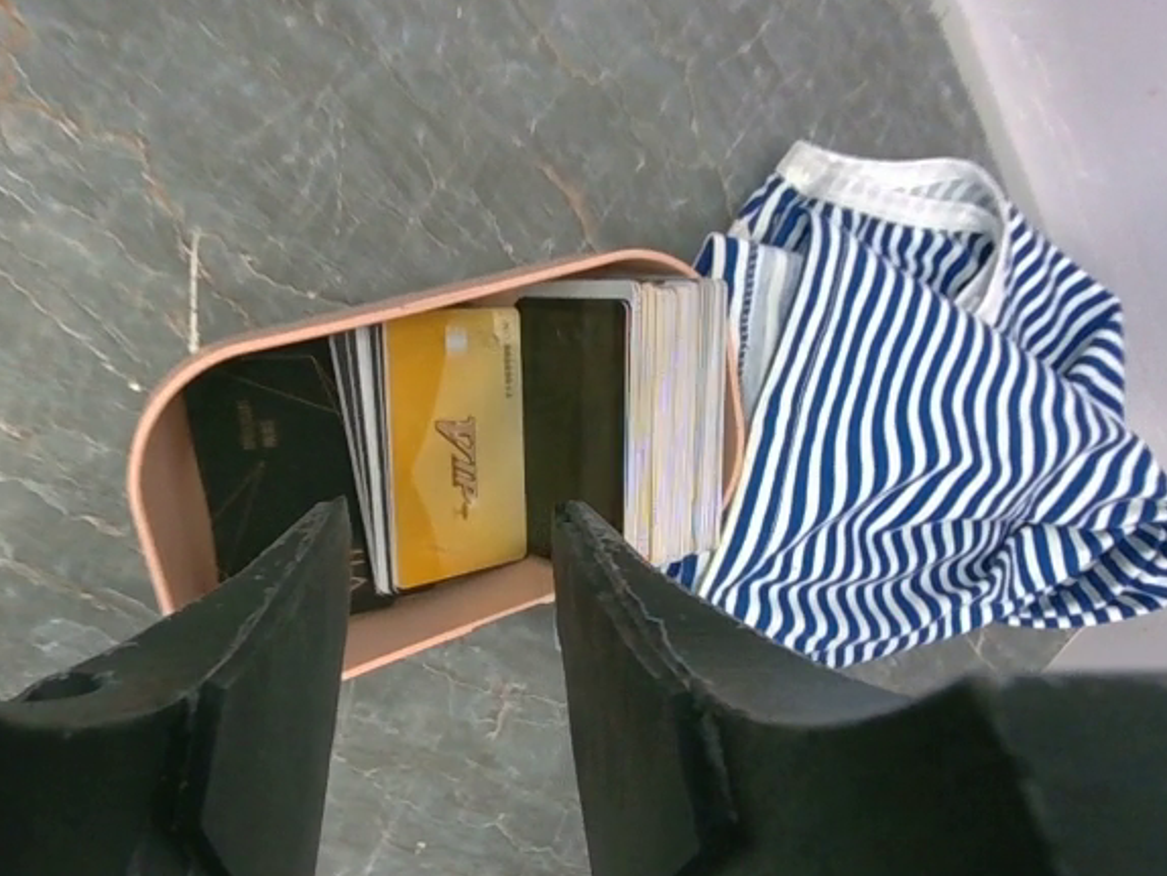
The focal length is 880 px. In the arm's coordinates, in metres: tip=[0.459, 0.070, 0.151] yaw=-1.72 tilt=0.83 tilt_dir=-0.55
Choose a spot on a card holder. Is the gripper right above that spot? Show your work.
Card holder: pixel (436, 614)
Spot straight below the gripper: (294, 421)
Offset right in the image: about 0.038 m
Offset up in the image: about -0.060 m
Image right, in the arm's axes = (cos(yaw), sin(yaw)) = (cos(-1.72), sin(-1.72)) = (-0.149, -0.989)
Image up, in the arm's axes = (-sin(yaw), cos(yaw)) = (0.989, -0.149)
Move = offset right * image right + offset up * image up = 0.038 * (-0.149, -0.989) + (-0.060) * (0.989, -0.149) = (-0.065, -0.029) m
New position = tip + move = (0.459, 0.070) + (-0.065, -0.029) = (0.394, 0.041) m
Length of the move = sqrt((-0.065)^2 + (-0.029)^2) = 0.071 m
Lined up (within 0.02 m)? 0.071 >= 0.02, so no
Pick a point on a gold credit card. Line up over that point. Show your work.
Gold credit card: pixel (454, 366)
Spot straight below the gripper: (294, 421)
Offset right in the image: about 0.049 m
Offset up in the image: about 0.015 m
Image right, in the arm's axes = (cos(yaw), sin(yaw)) = (cos(-1.72), sin(-1.72)) = (-0.149, -0.989)
Image up, in the arm's axes = (-sin(yaw), cos(yaw)) = (0.989, -0.149)
Move = offset right * image right + offset up * image up = 0.049 * (-0.149, -0.989) + 0.015 * (0.989, -0.149) = (0.008, -0.051) m
New position = tip + move = (0.459, 0.070) + (0.008, -0.051) = (0.467, 0.019) m
Length of the move = sqrt(0.008^2 + (-0.051)^2) = 0.052 m
Lined up already (within 0.02 m)? 0.052 >= 0.02, so no
